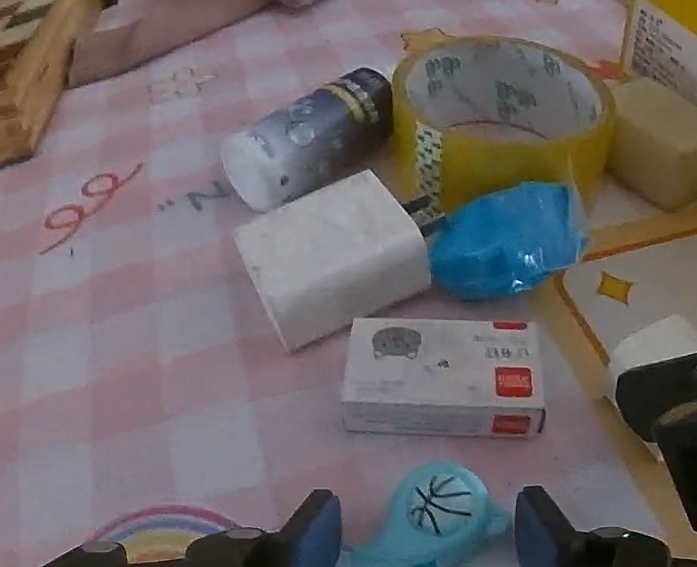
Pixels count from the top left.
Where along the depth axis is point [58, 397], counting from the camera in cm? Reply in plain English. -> Somewhere near 20.7 centimeters.
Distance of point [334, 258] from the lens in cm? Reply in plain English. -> That's 20.1 centimeters.
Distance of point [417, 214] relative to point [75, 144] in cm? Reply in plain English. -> It's about 20.1 centimeters.
